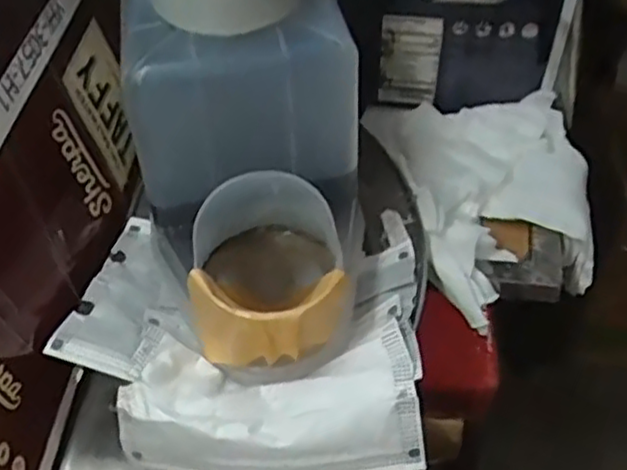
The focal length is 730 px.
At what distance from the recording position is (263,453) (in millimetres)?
389

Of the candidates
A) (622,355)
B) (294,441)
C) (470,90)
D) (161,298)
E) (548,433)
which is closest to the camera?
(294,441)

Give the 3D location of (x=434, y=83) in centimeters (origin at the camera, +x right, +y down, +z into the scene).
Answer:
(9.7, -12.1, 58.2)

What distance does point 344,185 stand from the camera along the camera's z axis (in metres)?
0.461

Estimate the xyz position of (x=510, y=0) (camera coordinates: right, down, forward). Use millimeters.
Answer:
(137, -163, 508)

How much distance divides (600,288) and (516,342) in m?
0.224

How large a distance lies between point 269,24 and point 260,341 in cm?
17.8

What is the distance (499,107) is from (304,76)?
0.775ft

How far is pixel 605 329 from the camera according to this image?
46.83 inches

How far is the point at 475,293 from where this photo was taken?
1.579 ft

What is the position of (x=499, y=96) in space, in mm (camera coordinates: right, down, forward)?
(151, -112, 590)

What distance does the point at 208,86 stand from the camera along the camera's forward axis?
1.290 ft

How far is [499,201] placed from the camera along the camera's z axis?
1.747 feet

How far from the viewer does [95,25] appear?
52.7 cm

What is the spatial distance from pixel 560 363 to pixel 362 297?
930 mm

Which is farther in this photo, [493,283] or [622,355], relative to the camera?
[622,355]

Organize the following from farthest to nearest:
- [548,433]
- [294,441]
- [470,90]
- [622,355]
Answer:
[548,433], [622,355], [470,90], [294,441]

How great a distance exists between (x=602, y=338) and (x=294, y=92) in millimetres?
975

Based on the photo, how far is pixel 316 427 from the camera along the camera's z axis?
0.387 metres

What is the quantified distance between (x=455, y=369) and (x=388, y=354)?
0.337 meters

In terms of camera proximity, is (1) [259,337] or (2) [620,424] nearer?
(1) [259,337]

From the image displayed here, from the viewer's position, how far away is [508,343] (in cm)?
128.8

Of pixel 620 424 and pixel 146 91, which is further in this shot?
pixel 620 424
